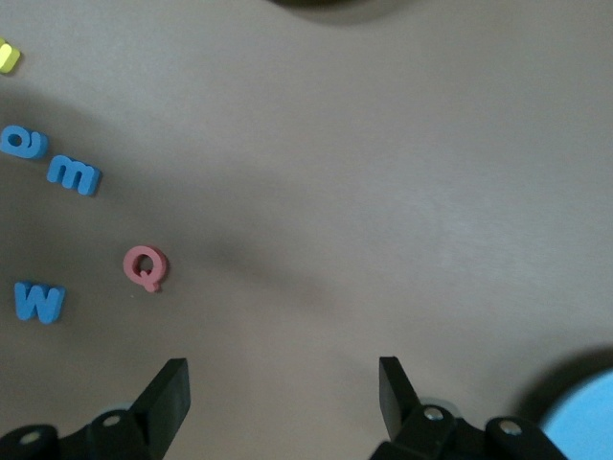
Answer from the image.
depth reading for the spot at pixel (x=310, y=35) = 286 mm.
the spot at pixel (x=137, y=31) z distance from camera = 291 mm.
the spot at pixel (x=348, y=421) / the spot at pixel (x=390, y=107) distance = 258 mm.
